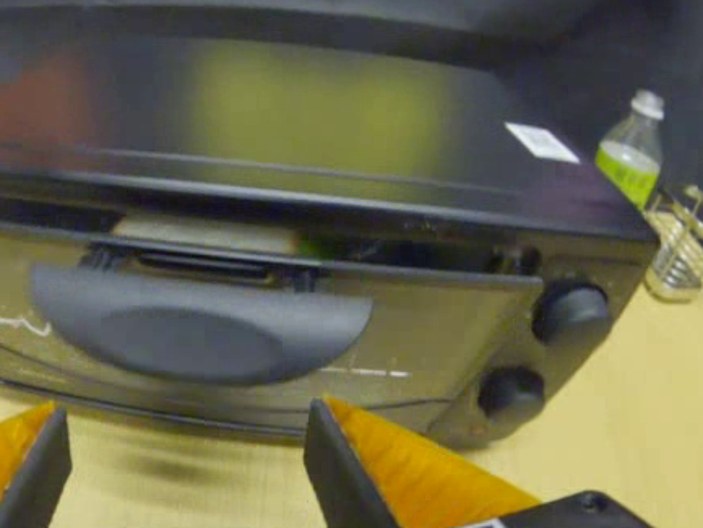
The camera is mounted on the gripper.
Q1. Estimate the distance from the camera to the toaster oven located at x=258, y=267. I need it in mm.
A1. It's about 187 mm away.

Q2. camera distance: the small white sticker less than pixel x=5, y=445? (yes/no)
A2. No.

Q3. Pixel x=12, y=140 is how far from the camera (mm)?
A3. 176 mm, roughly.

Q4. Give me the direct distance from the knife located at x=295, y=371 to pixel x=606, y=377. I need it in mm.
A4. I don't see the knife anywhere in the frame.

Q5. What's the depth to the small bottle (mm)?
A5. 413 mm, roughly.

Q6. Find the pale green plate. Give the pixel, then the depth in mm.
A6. This photo doesn't show any pale green plate.

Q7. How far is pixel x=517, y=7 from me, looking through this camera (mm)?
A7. Approximately 647 mm.

